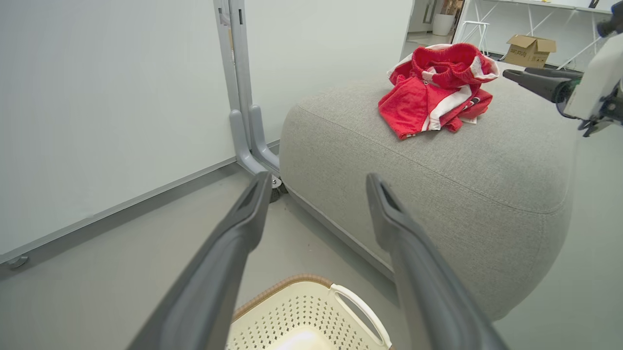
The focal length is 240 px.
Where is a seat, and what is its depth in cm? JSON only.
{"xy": [463, 165], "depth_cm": 35.4}
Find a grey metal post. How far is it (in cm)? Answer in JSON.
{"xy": [242, 87], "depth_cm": 72.0}
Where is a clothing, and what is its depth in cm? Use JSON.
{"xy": [433, 92], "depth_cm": 40.0}
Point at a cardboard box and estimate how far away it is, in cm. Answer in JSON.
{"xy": [531, 48], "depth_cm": 256.5}
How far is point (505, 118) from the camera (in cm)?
45.1
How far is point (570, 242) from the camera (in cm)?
66.2
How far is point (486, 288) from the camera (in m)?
0.34
